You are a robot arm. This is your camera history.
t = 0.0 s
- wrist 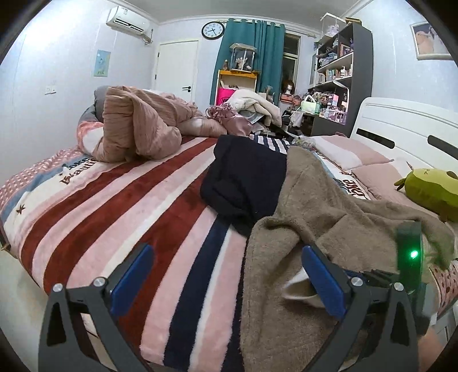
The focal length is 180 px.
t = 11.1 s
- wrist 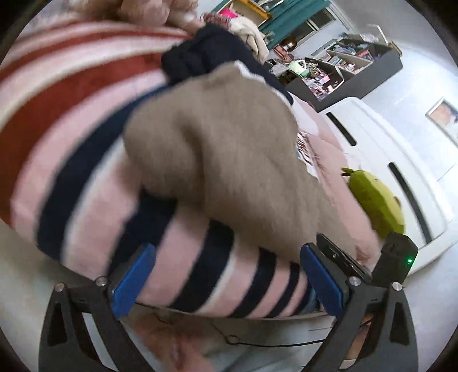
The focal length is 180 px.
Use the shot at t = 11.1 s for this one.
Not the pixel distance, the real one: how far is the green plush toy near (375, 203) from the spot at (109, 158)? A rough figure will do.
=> Approximately 77 cm.
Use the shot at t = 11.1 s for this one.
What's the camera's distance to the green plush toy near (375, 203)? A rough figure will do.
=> Roughly 51 cm.
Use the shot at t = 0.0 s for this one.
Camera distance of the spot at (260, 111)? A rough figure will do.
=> It's about 170 cm away.
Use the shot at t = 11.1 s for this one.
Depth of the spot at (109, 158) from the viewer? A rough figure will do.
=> Close to 12 cm.
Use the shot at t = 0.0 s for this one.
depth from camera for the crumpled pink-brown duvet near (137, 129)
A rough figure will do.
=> Depth: 48 cm.
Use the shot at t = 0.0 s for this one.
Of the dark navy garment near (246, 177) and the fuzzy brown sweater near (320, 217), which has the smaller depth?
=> It's the fuzzy brown sweater.
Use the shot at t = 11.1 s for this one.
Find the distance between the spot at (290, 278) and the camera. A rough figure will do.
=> I'd estimate 18 cm.
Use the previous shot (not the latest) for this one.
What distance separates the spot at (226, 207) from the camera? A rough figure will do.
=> I'd estimate 35 cm.
